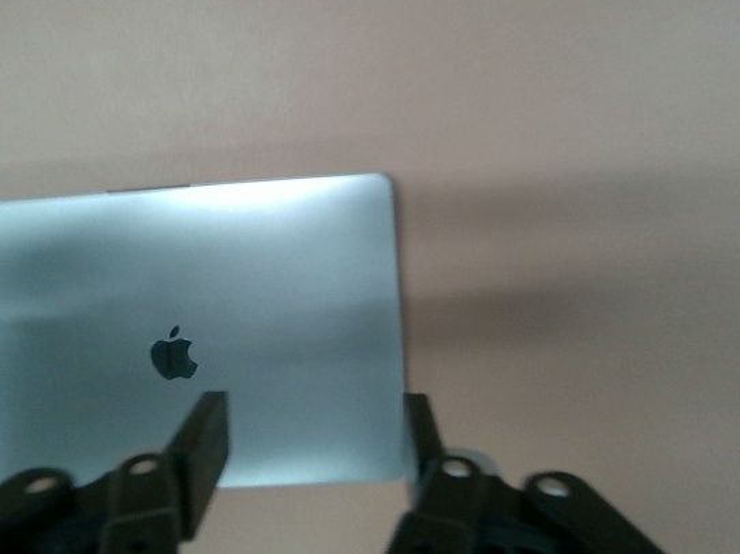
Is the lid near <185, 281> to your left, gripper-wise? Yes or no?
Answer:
yes
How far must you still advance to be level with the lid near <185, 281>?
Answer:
180 millimetres
